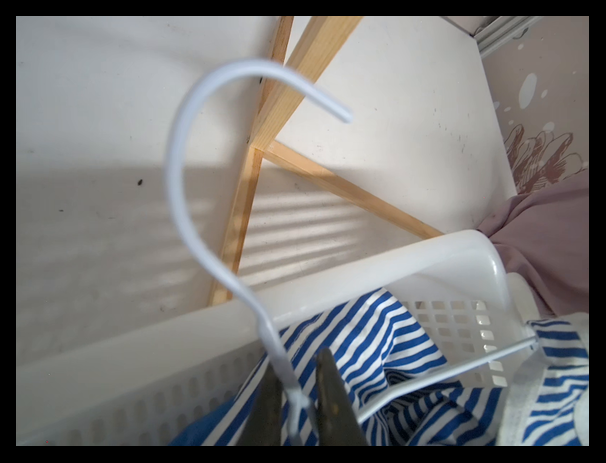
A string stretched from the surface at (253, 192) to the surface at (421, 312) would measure 168 millimetres.
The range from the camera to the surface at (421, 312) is 209 millimetres.
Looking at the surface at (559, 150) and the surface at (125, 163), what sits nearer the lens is the surface at (125, 163).
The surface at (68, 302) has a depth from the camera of 130 millimetres.
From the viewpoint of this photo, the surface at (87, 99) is 147 millimetres away.
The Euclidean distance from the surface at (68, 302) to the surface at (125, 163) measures 83 millimetres.
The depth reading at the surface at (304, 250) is 215 millimetres.
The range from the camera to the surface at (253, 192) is 179 millimetres.
